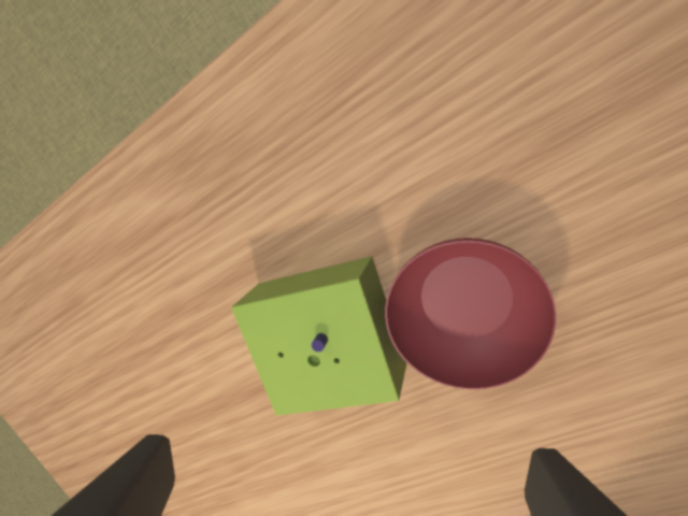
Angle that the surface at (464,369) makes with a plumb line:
28 degrees
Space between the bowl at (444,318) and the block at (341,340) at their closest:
0.4cm
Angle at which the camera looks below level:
66 degrees
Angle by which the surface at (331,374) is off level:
0 degrees
